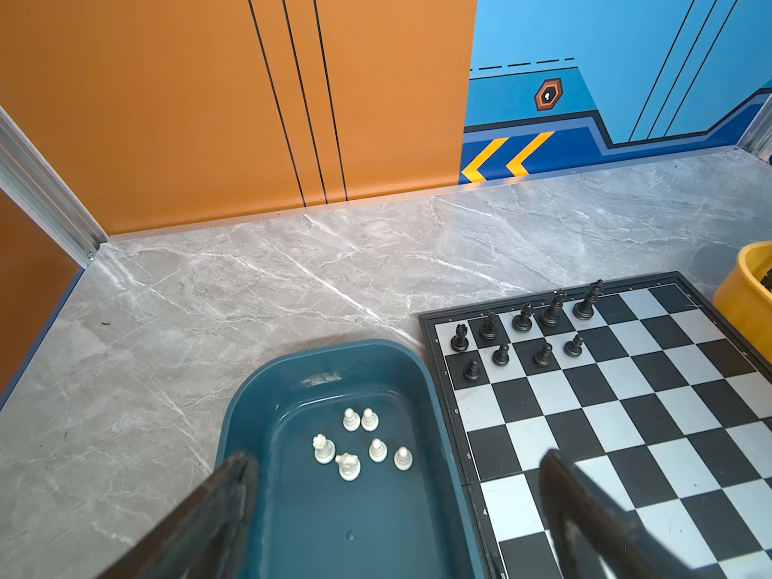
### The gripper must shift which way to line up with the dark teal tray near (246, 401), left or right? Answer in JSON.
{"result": "left"}

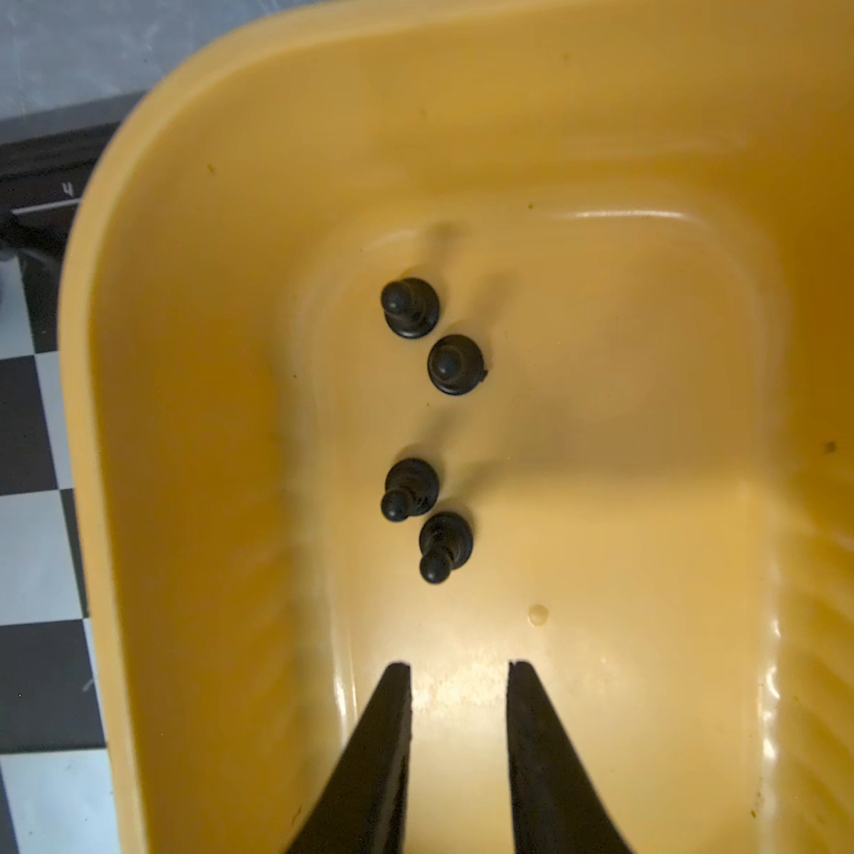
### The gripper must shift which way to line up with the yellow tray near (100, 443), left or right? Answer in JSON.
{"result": "left"}

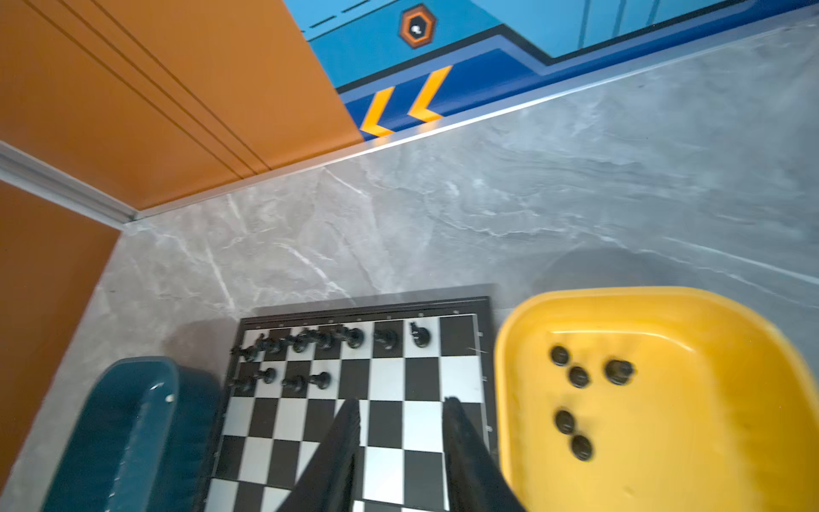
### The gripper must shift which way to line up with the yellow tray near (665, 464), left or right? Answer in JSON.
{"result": "right"}

